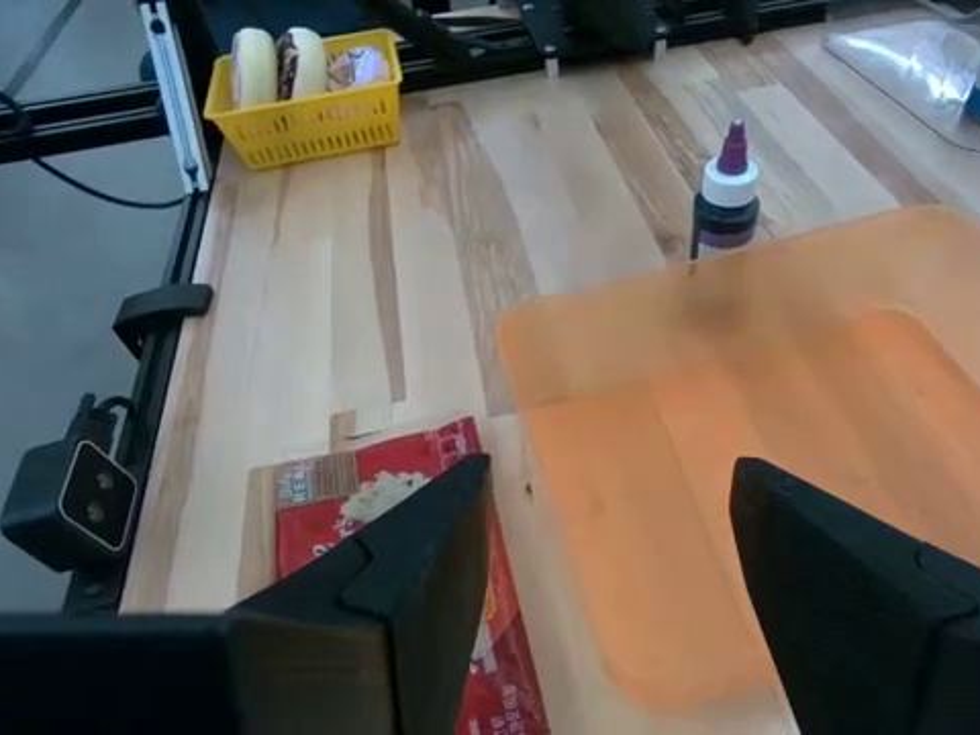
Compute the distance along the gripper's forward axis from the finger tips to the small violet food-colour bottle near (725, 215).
25.7 cm forward.
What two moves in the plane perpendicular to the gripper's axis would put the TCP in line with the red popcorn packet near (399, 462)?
Shift 8.8 cm left and 10.4 cm down.
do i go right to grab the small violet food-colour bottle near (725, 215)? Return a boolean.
True
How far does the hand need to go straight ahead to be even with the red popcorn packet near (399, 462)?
The red popcorn packet near (399, 462): 20.0 cm.
